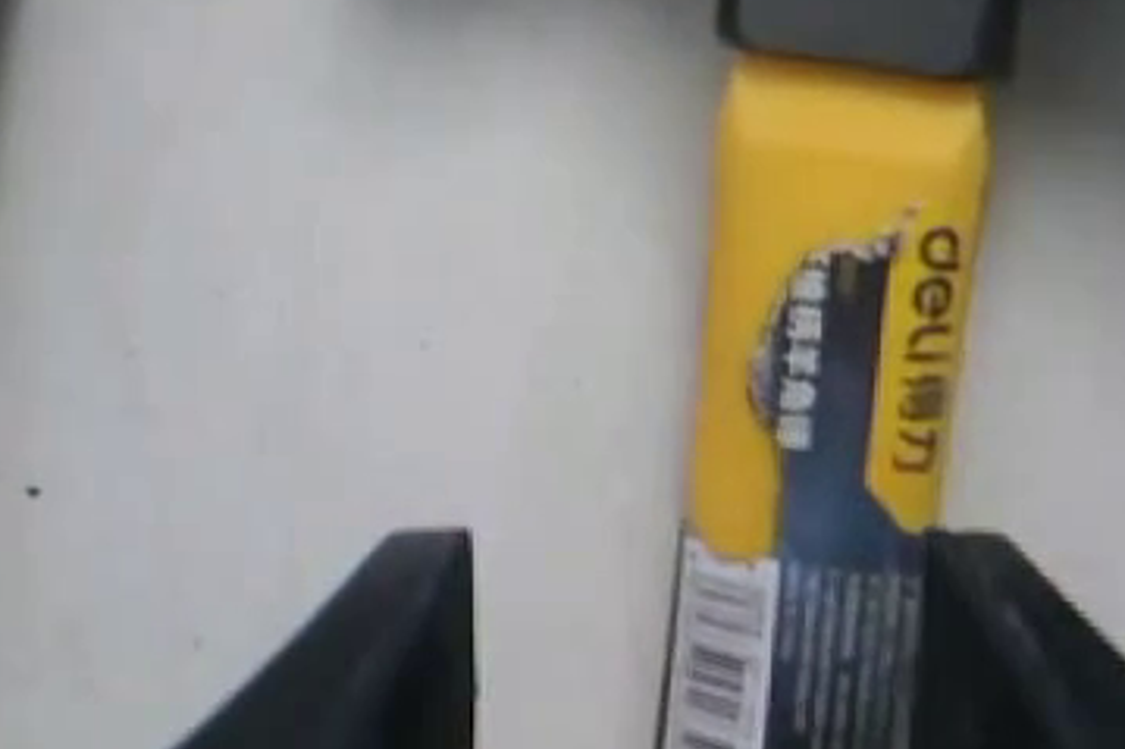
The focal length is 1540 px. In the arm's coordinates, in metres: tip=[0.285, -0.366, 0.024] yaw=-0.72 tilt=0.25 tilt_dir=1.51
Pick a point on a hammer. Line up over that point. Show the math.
Hammer: at (844, 318)
Where the gripper would land: (738, 560)
Error right in the picture ≈ 0.009 m
Error up in the picture ≈ 0.023 m
Picture right, in the arm's axes = (cos(yaw), sin(yaw)) = (cos(-0.72), sin(-0.72)) = (0.752, -0.659)
Picture up, in the arm's axes = (-sin(yaw), cos(yaw)) = (0.659, 0.752)
Move = error right × picture right + error up × picture up = 0.009 × (0.752, -0.659) + 0.023 × (0.659, 0.752) = (0.022, 0.011) m
Target = tip + move = (0.285, -0.366) + (0.022, 0.011) = (0.307, -0.355) m
Length of the move = √(0.022² + 0.011²) = 0.025 m
Lined up before the move (within 0.02 m)? 0.025 ≥ 0.02, so no
